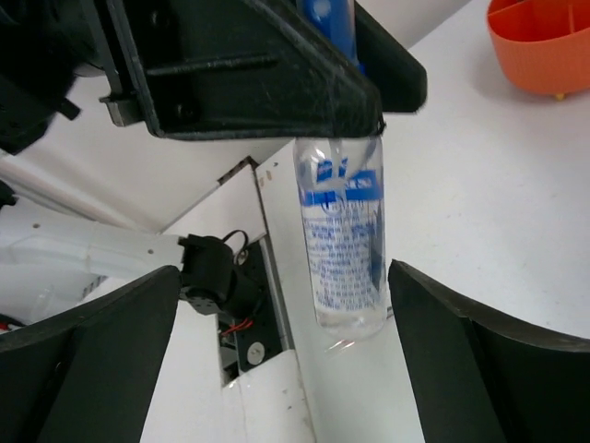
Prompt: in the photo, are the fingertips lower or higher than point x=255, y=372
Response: Higher

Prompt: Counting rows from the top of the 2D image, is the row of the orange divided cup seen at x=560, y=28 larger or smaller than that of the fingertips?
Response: Smaller

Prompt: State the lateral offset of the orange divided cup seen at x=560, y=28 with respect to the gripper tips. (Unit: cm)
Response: Right: 27.0 cm

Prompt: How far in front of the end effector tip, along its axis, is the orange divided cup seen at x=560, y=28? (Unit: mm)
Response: 299 mm

